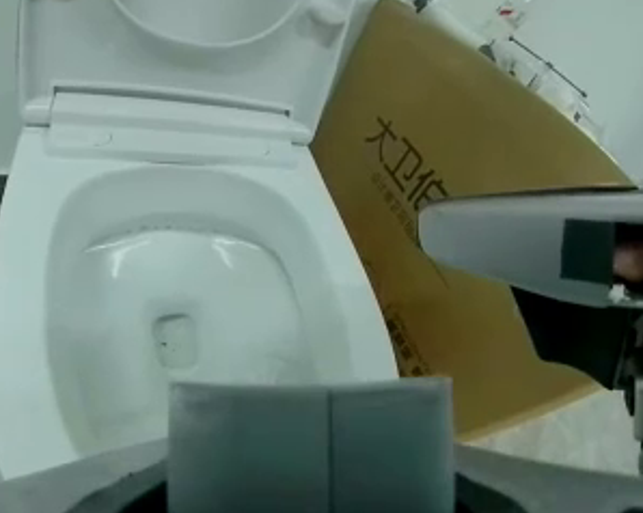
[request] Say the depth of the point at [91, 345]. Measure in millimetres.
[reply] Maybe 312 mm.
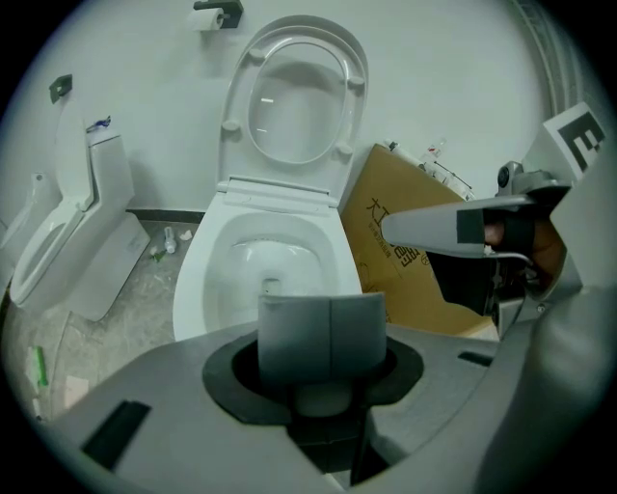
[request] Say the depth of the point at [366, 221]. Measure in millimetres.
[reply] Maybe 644 mm.
